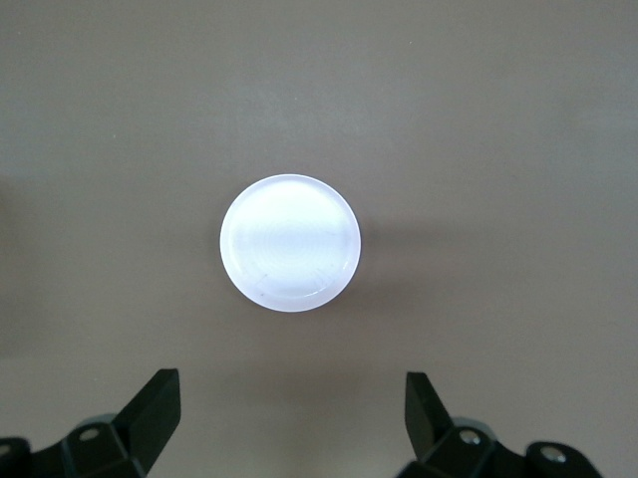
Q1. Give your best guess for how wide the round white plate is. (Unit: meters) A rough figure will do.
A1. 0.18 meters.

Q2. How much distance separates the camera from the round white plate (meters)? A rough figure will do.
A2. 0.52 meters.

